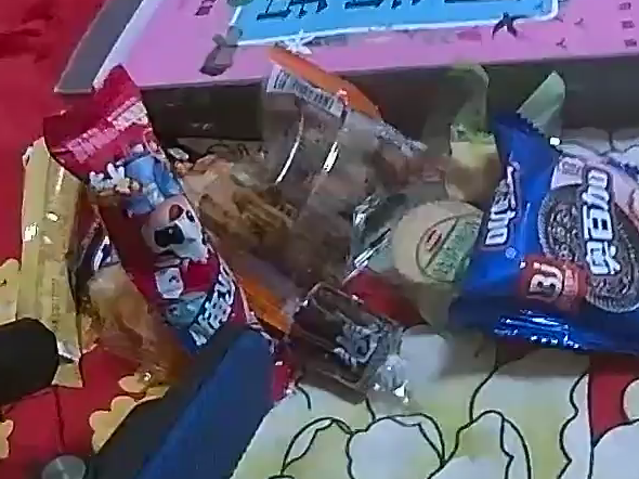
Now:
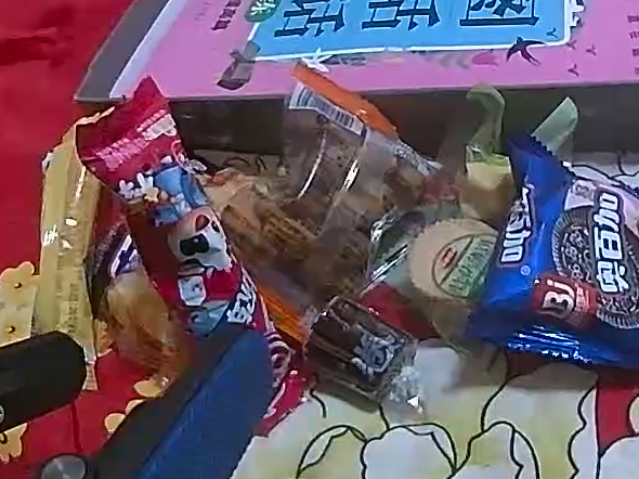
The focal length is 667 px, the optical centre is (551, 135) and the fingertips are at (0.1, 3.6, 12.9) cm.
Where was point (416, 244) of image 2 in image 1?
[400, 228]
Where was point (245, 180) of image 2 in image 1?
[224, 167]
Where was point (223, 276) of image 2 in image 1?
[200, 267]
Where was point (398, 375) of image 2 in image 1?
[383, 364]
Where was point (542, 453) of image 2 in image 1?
[533, 443]
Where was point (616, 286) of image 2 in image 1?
[606, 267]
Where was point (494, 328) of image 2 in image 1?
[480, 314]
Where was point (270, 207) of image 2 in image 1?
[247, 194]
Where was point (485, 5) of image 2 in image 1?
out of view
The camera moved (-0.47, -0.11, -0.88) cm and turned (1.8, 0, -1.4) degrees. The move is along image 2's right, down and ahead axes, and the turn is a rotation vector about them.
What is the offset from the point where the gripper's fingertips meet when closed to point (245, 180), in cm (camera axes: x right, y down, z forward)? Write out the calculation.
In image 1: (224, 167)
Lens distortion: too large to triangulate
Depth ≈ 23.7 cm
Right of the camera ≈ -11.8 cm
Down from the camera ≈ 1.7 cm
From the fingertips = (right, down, depth) − fingertips = (-11.8, 1.7, 23.7) − (0.1, 3.6, 12.9) = (-11.9, -1.9, 10.8) cm
Would closing now pinch that exact spot? no
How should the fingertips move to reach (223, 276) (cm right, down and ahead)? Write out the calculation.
In image 1: (200, 267)
Lens distortion: too large to triangulate
Depth ≈ 17.9 cm
Right of the camera ≈ -9.8 cm
Down from the camera ≈ 4.2 cm
From the fingertips = (right, down, depth) − fingertips = (-9.8, 4.2, 17.9) − (0.1, 3.6, 12.9) = (-9.9, 0.6, 5.0) cm
Would closing now pinch that exact spot? no
